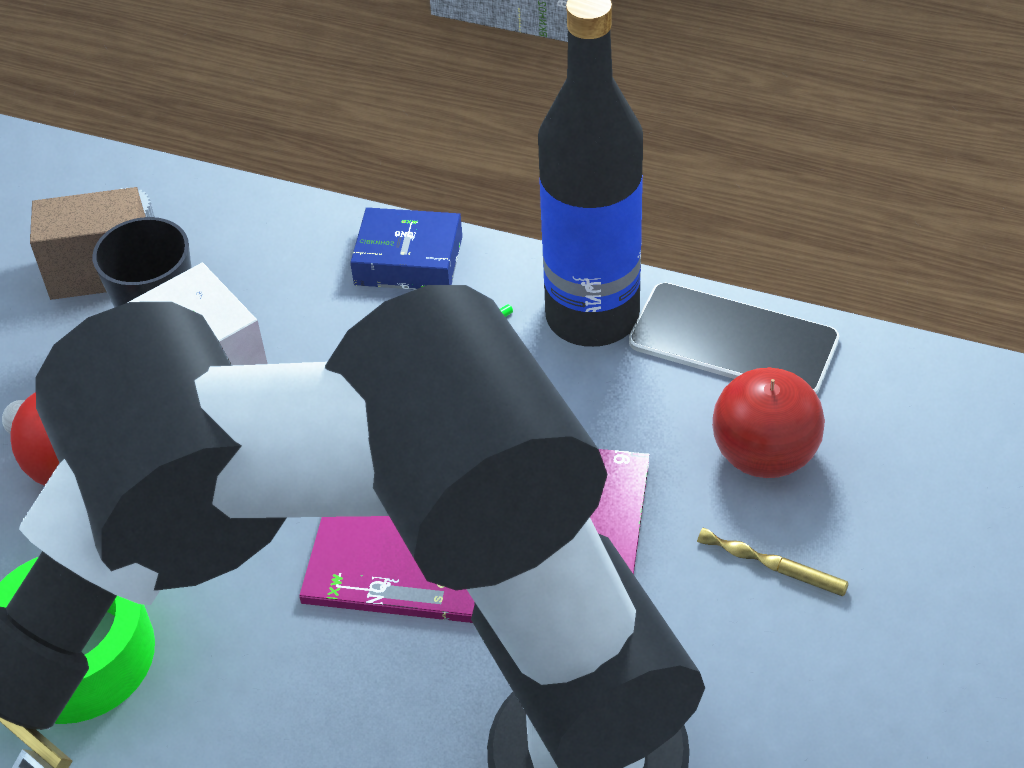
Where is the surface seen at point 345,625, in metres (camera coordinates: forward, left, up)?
(1.193, 0.116, -0.168)

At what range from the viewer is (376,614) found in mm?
1198

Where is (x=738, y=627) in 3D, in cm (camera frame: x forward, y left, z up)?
(117.8, -15.6, -16.7)

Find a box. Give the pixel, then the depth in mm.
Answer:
(406, 248), 1395 mm

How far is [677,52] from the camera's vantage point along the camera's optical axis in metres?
2.810

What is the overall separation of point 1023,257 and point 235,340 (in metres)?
1.572

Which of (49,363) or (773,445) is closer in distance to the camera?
(49,363)

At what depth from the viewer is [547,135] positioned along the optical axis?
122.2 centimetres

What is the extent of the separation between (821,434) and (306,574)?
0.381 metres

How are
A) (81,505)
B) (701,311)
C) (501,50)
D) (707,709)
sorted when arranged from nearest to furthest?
1. (81,505)
2. (707,709)
3. (701,311)
4. (501,50)

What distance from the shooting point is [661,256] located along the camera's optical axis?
98.64 inches

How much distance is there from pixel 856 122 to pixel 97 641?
1799 mm

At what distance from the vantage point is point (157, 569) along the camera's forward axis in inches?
32.60

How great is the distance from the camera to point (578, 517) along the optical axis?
2.620 ft

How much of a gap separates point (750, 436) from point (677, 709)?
0.281 meters

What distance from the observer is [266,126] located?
8.969 feet

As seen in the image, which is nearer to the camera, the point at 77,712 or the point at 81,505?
the point at 81,505

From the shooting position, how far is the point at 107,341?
83.0cm
